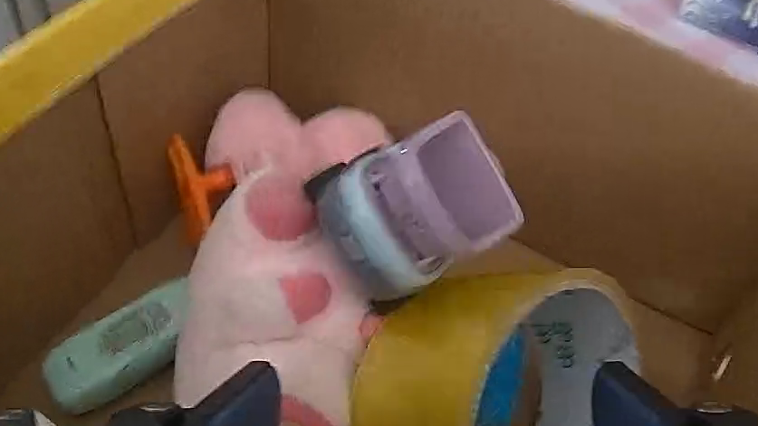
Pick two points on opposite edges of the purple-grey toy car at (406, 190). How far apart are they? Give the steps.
True span ≈ 3.7 cm
Edge pixels: (384, 146), (445, 268)
Span in pixels = √((445 - 384)² + (268 - 146)²) = 136 px
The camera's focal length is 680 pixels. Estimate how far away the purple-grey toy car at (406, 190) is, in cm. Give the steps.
Depth = focal length · true span / span in pixels = 680 · 3.7 / 136 = 18.5 cm
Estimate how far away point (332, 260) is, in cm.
18.8
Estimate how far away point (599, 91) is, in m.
0.225
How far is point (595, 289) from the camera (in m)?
0.188
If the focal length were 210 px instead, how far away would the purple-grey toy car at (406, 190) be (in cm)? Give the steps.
Depth = focal length · true span / span in pixels = 210 · 3.7 / 136 = 5.7 cm
